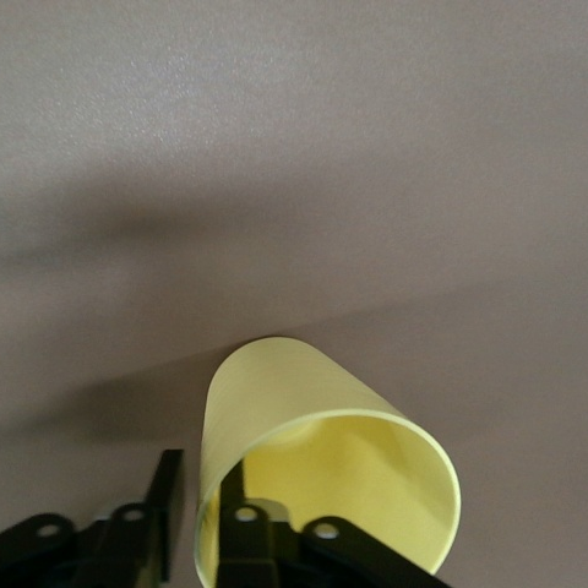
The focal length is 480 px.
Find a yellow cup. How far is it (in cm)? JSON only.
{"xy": [325, 447], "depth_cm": 20.4}
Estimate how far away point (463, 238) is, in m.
0.202
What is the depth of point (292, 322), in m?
0.202
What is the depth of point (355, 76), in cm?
17.8
